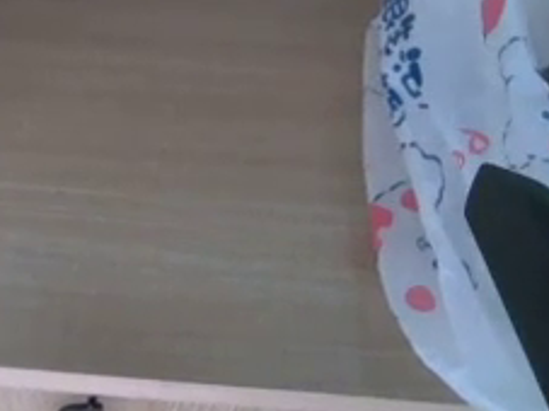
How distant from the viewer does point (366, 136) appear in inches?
20.83

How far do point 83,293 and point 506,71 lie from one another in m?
0.25

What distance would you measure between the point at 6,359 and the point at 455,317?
0.772 feet

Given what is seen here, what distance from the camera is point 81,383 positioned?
0.43m

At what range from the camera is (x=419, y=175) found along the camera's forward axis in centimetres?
47.5

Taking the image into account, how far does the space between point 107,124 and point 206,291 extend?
0.14 metres

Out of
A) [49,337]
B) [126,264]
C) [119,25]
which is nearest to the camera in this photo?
[49,337]

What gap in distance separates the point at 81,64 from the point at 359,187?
207 mm

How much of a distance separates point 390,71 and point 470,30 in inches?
2.00

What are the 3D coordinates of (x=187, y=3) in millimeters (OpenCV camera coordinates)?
(-68, -152, 618)

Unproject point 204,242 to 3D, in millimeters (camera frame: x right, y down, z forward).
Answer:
(-44, 23, 493)

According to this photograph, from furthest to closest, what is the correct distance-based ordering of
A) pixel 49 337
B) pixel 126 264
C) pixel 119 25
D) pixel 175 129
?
pixel 119 25, pixel 175 129, pixel 126 264, pixel 49 337

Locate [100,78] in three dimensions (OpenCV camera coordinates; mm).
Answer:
(-122, -88, 556)

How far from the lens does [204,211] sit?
506mm

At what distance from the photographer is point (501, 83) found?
0.45 metres

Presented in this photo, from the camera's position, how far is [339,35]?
2.057 feet

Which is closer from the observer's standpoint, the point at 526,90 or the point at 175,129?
the point at 526,90

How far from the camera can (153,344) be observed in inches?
17.52

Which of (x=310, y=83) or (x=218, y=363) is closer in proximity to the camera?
(x=218, y=363)

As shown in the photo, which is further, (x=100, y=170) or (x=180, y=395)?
(x=100, y=170)

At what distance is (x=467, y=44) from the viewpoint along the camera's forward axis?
469 millimetres

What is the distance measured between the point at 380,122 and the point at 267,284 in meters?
0.12

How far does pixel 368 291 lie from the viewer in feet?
1.63
